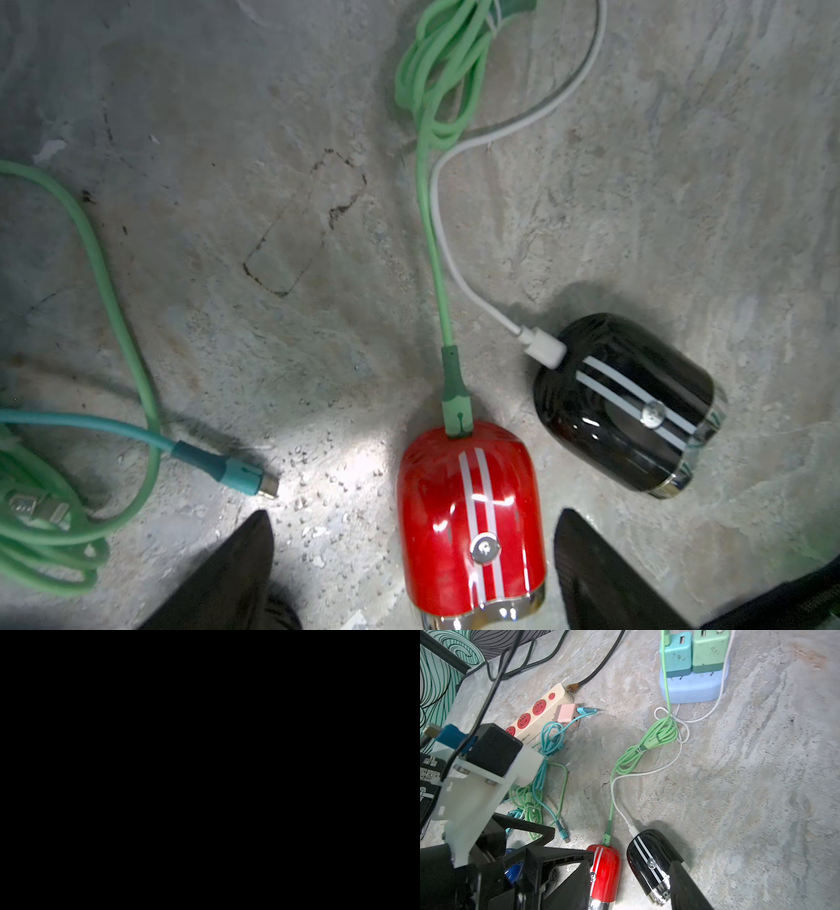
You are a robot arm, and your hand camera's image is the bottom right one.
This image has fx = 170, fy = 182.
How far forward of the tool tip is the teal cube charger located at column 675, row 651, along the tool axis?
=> 211 millimeters
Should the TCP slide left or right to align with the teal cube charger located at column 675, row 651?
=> right
